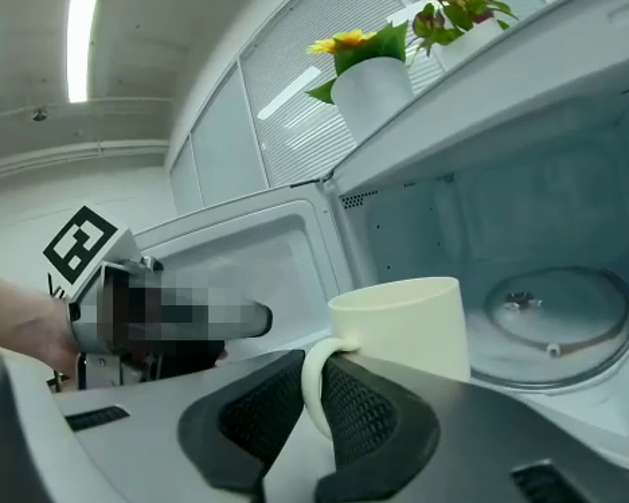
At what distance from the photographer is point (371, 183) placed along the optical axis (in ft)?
0.638

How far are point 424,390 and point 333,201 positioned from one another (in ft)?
0.736

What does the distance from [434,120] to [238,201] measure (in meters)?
0.208

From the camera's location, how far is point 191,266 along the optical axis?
227 millimetres

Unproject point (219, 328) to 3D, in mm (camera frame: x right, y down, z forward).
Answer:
(-64, 52, 125)

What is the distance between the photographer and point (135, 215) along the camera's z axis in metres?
2.221

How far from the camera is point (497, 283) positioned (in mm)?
227

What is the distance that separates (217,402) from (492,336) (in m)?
0.224

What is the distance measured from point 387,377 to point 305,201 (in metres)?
0.211

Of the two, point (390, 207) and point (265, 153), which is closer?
point (390, 207)

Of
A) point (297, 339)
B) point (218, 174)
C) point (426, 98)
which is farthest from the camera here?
point (218, 174)

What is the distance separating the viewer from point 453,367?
0.093 meters

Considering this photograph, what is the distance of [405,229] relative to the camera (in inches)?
12.32

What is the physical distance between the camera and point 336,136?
0.886m

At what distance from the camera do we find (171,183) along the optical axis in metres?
2.569

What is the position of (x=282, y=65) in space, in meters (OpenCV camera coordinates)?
(-0.193, -1.120, 0.959)

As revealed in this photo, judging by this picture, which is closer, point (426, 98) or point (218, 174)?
point (426, 98)

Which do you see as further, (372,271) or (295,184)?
(372,271)

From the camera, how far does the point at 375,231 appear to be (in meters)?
0.293

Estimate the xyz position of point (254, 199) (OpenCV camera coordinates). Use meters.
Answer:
(-0.071, -0.061, 0.232)

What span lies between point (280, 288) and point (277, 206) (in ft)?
0.337

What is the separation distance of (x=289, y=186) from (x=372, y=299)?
0.559ft

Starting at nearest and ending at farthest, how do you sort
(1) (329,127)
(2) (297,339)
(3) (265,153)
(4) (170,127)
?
(2) (297,339)
(1) (329,127)
(3) (265,153)
(4) (170,127)
